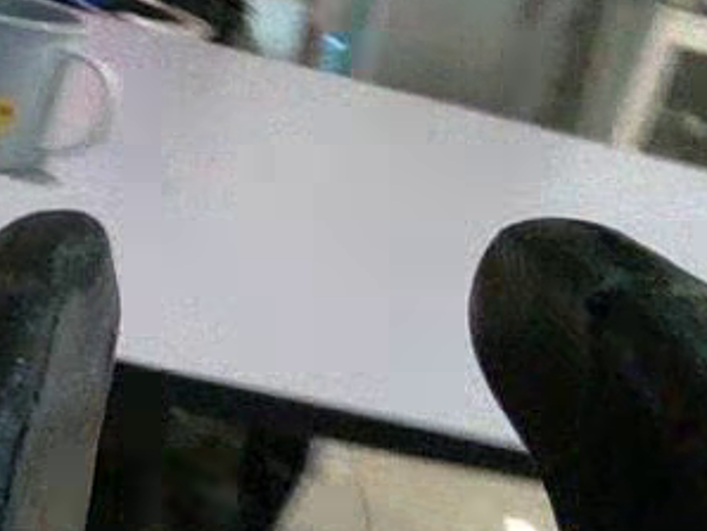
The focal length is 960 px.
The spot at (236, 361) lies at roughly 0.347 m from the camera.
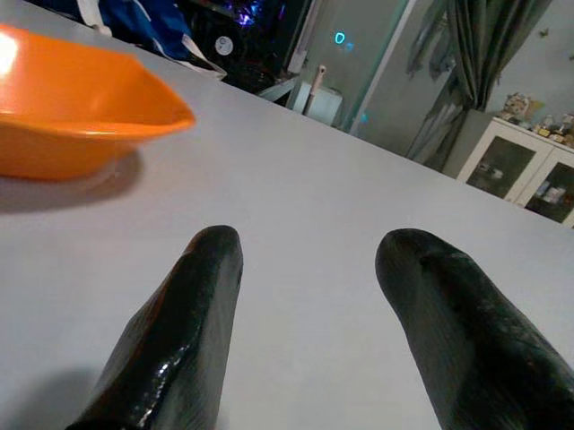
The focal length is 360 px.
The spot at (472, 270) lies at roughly 0.073 m from the camera.
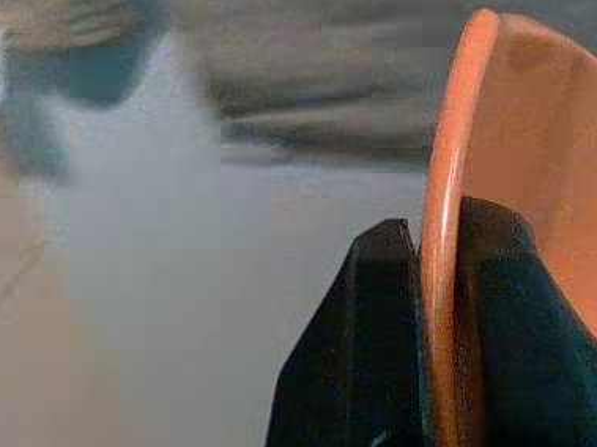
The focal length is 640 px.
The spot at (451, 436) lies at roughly 0.069 m from the camera.
